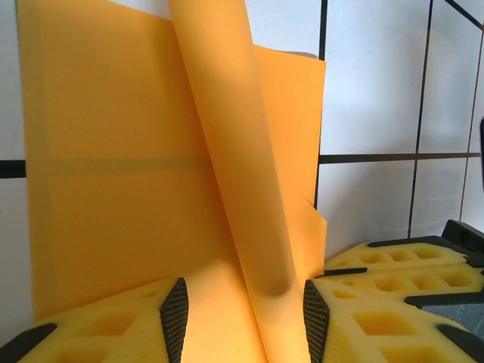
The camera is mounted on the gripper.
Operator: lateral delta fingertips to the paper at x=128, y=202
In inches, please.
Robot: For the paper: 1.3 inches left.
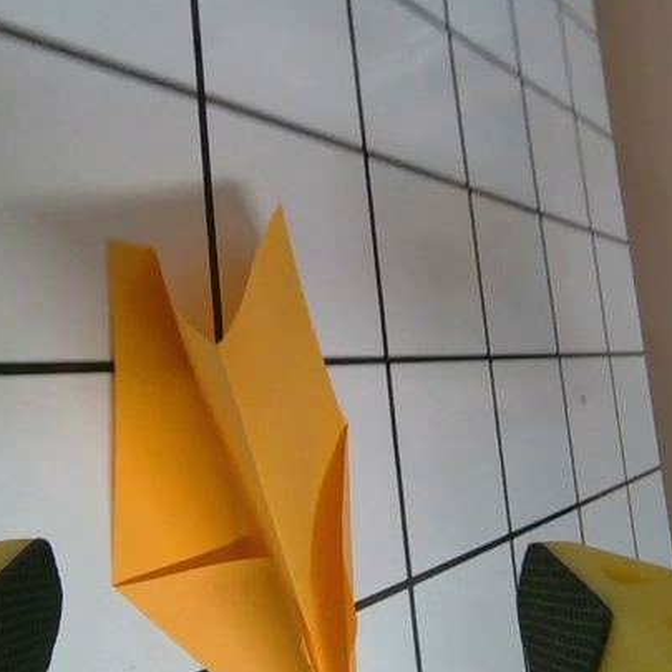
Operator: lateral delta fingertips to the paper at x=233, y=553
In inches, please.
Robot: For the paper: 0.7 inches left.
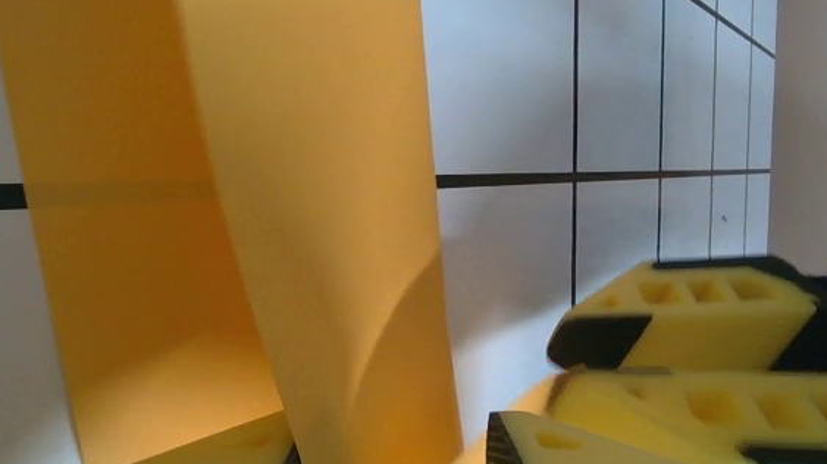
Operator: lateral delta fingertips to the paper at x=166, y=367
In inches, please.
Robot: For the paper at x=166, y=367: 1.8 inches left.
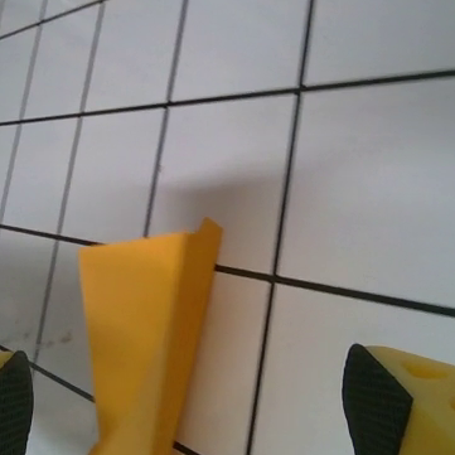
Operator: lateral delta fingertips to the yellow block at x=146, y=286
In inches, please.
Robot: For the yellow block at x=146, y=286: 0.7 inches left.
